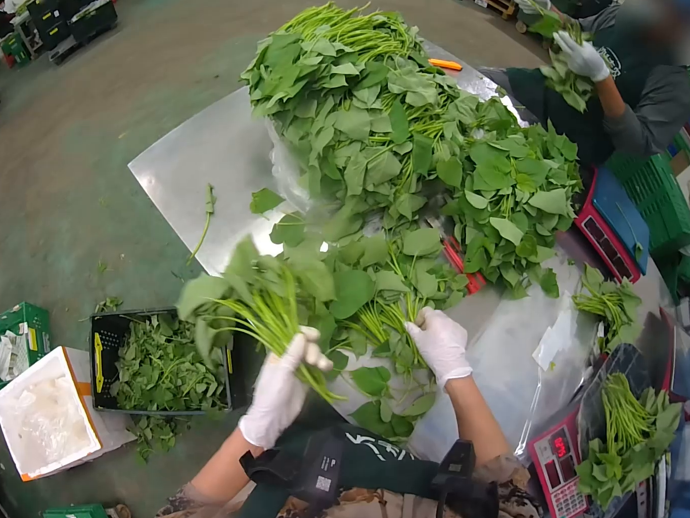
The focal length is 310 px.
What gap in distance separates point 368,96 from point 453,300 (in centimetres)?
38.0

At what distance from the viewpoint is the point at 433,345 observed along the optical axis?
1.428 ft

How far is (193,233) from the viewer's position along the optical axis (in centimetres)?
54.5

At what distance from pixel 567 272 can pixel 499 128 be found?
411 mm

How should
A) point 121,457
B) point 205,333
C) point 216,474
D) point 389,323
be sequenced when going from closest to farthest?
point 216,474, point 205,333, point 389,323, point 121,457

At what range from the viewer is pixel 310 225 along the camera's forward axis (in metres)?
0.577

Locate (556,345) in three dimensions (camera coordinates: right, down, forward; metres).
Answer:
(0.470, 0.183, 0.546)

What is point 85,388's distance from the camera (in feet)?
2.473

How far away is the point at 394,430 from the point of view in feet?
1.513

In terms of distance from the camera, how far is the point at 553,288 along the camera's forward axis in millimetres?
606

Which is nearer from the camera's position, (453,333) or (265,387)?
(265,387)

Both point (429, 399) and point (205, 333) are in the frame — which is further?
point (429, 399)

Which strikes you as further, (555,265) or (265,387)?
(555,265)

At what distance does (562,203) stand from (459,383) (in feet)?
1.144

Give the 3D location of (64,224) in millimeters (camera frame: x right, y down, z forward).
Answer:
(-1566, -206, 1205)

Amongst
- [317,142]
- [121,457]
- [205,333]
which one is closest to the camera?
[205,333]

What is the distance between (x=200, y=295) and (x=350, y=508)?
31.8 cm

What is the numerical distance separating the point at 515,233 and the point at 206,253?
54.3 centimetres

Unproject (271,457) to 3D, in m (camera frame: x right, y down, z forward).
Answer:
(-0.060, 0.175, 0.227)

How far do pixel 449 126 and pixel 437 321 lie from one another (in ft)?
1.151

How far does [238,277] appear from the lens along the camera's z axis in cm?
38.9

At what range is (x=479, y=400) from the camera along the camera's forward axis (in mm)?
379

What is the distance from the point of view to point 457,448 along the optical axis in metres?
0.238
